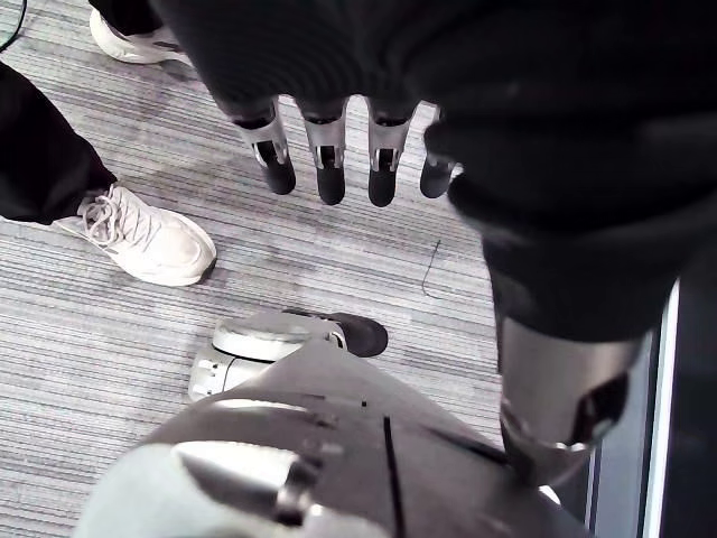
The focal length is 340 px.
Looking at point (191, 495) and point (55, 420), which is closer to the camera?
point (191, 495)

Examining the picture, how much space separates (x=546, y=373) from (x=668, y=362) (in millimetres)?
554

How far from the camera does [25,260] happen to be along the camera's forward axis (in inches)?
19.75

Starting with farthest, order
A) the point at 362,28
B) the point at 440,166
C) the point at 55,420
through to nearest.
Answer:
the point at 55,420
the point at 440,166
the point at 362,28

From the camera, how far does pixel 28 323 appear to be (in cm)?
49.0

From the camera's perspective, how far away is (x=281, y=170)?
0.537ft

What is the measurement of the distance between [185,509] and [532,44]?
110 mm

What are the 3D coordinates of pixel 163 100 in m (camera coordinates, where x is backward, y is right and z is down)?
(-0.569, -0.343, -0.298)

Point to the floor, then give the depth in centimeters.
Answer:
(101, 349), 49.9 centimeters

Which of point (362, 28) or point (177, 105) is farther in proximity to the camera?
point (177, 105)

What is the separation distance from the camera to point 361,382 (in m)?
0.162

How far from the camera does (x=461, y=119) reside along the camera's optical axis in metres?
0.060

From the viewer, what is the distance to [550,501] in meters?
0.092

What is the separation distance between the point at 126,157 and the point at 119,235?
165mm

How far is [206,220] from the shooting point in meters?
0.551

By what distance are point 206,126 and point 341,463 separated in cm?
63.1

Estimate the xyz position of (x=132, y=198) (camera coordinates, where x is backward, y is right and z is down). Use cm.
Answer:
(-47.9, -33.1, -11.2)

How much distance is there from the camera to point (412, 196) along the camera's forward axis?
0.612m
